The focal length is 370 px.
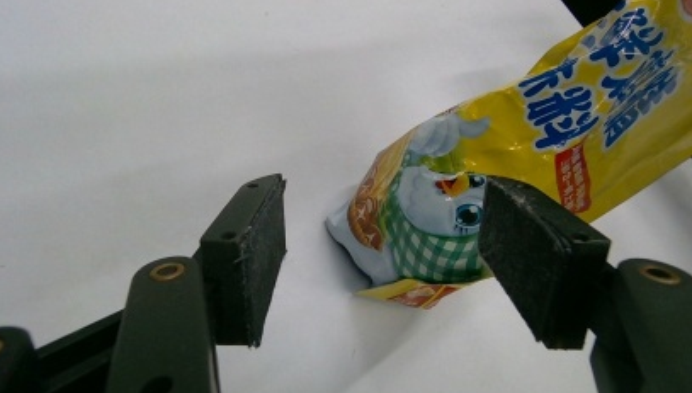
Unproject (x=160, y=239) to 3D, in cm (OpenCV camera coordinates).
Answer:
(-8.3, 1.9, 16.5)

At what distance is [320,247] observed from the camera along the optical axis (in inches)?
7.78

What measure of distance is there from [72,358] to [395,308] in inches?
6.42

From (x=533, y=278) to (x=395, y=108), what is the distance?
213 mm

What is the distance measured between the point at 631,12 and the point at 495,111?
5.7 centimetres

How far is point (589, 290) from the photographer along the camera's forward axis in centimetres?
7.1

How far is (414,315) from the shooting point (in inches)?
8.09

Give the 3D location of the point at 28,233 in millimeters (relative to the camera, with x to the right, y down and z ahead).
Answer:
(-125, 15, 144)

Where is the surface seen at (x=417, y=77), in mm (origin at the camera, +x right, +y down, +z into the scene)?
(59, -99, 305)

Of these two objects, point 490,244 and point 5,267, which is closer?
point 490,244

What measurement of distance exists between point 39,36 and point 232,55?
3.65 inches

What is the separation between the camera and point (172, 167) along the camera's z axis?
180mm

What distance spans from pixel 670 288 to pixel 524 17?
493 mm

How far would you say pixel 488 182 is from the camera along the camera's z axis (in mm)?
104

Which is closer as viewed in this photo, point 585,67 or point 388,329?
point 585,67

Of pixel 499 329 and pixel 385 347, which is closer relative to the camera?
pixel 385 347

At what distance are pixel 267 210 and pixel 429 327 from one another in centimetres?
15.3

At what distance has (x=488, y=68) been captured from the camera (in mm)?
365

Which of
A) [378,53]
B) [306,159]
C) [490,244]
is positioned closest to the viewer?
[490,244]

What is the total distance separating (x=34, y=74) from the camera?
170mm

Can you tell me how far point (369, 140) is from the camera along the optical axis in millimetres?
250

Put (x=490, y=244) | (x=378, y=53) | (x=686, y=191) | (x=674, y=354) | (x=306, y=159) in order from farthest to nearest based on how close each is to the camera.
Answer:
(x=686, y=191) → (x=378, y=53) → (x=306, y=159) → (x=490, y=244) → (x=674, y=354)

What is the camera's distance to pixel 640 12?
13.3cm
